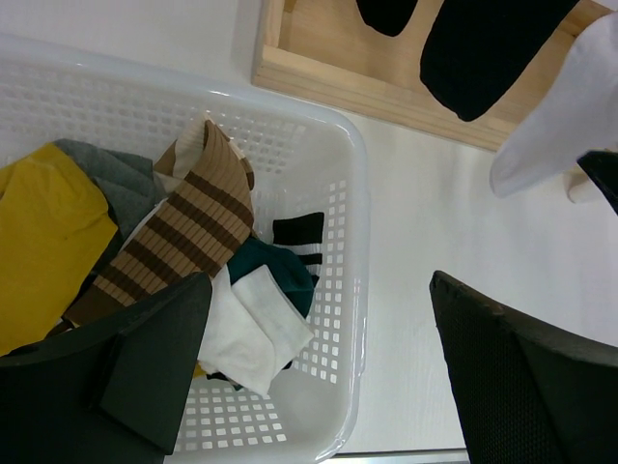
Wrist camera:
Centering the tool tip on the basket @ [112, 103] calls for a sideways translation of one hundred fifty millimetres to the left.
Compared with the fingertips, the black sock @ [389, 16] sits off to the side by seventy millimetres to the right.
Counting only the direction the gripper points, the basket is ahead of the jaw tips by one hundred sixty-four millimetres.
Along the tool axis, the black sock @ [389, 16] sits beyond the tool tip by three hundred eighteen millimetres.
